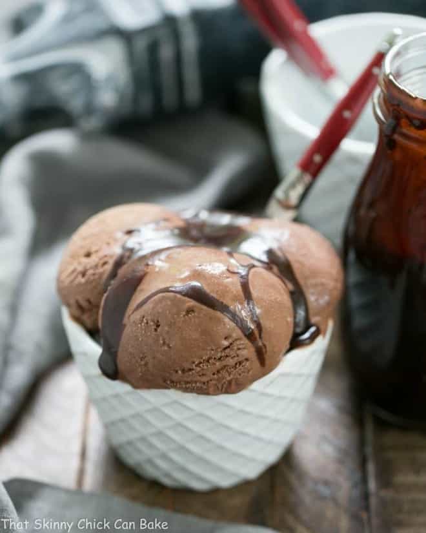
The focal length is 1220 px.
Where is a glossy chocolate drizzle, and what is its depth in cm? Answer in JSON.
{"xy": [193, 291], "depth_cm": 40.2}
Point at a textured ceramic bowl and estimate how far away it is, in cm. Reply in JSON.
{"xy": [201, 420], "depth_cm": 42.9}
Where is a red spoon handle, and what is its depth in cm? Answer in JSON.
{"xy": [342, 118], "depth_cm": 45.4}
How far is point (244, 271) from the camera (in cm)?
41.2
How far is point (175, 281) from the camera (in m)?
0.405
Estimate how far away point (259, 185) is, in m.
0.604
